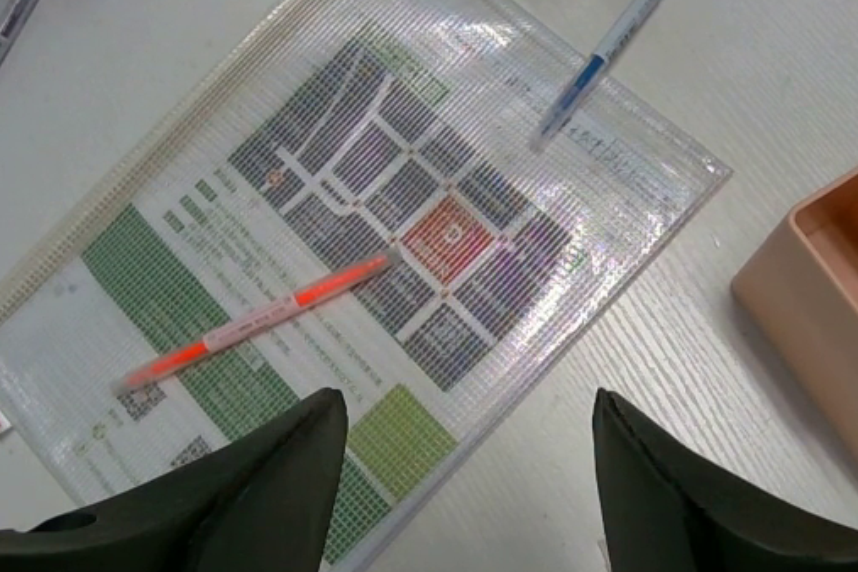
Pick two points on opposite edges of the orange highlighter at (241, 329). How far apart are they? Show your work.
Physical size ~ 15.5 cm
Edge pixels: (113, 390), (397, 255)
Apparent size = sqrt((397 - 113)**2 + (390 - 255)**2) = 314 px
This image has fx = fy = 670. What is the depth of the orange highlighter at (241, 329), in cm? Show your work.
Distance = focal length * physical size / apparent size = 670 * 15.5 / 314 = 33.1 cm
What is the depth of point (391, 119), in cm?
33.4
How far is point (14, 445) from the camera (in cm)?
32.7
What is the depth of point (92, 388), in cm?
32.5
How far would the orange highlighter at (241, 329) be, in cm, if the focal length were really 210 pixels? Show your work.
Distance = focal length * physical size / apparent size = 210 * 15.5 / 314 = 10.4 cm
